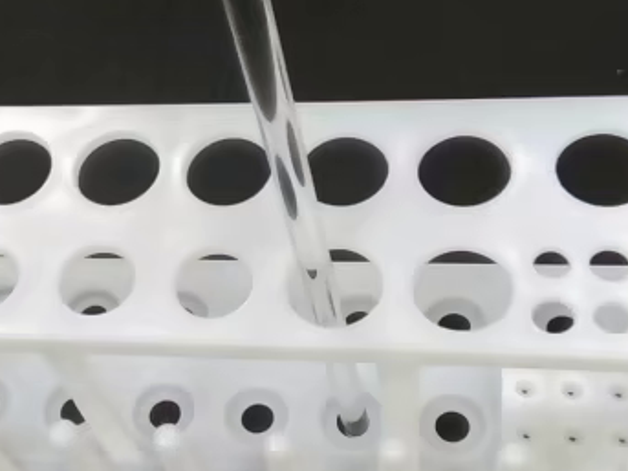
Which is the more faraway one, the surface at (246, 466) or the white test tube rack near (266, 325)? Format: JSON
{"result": "surface at (246, 466)"}
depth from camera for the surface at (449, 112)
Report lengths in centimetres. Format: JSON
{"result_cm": 28.1}
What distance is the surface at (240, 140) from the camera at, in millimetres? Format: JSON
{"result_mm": 284}
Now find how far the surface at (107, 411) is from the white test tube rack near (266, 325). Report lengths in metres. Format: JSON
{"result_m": 0.064}
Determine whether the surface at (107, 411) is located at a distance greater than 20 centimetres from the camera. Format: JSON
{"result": true}
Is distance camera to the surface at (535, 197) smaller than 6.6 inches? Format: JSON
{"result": false}
